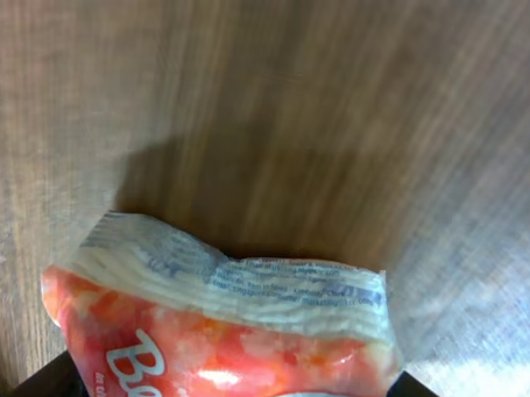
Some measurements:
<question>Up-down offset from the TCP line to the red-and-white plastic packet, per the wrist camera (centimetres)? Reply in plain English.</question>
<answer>Relative to where the jaws point in the wrist view, the red-and-white plastic packet is 2.3 cm up.</answer>
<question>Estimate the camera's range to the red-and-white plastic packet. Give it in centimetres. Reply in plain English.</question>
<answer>The range from the camera to the red-and-white plastic packet is 6.6 cm.</answer>
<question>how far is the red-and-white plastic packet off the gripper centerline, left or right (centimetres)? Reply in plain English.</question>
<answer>The horizontal offset in the image from the tool tip to the red-and-white plastic packet is 0.2 cm to the left.</answer>
